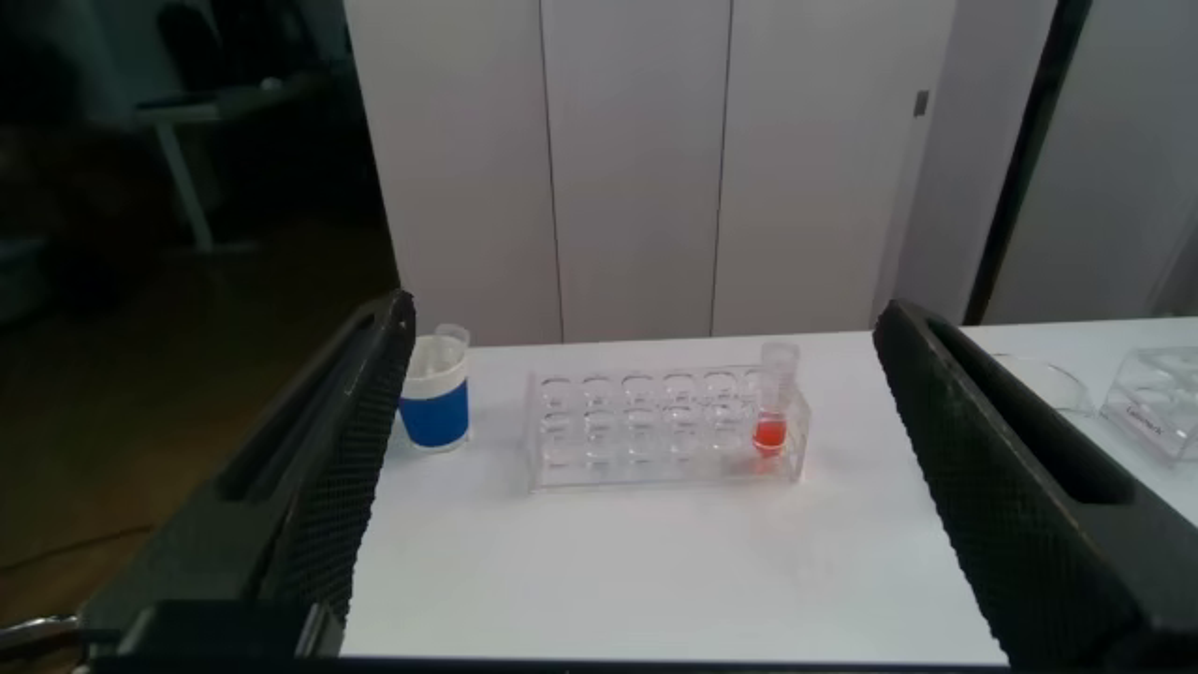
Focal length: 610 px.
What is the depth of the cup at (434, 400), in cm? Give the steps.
Real size: about 11.4 cm
Edge pixels: (434, 330), (434, 450)
Size in pixels = 450 - 330 = 120 px
Distance from the camera = focal length * real size / size in pixels = 610 * 11.4 / 120 = 58.0 cm
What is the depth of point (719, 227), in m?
1.48
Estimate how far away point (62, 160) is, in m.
2.68
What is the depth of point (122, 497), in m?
1.65
